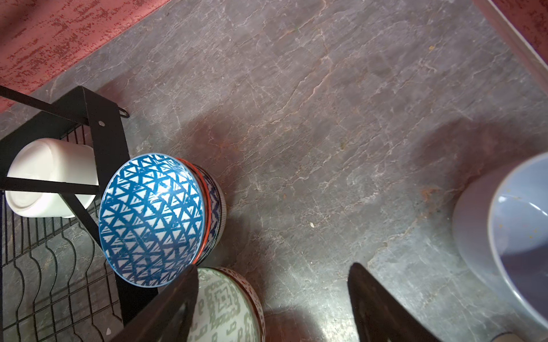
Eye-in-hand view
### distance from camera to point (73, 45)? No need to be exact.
397 mm.

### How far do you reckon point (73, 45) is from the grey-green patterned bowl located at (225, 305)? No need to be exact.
551 mm.

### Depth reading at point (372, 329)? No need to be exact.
76 mm.

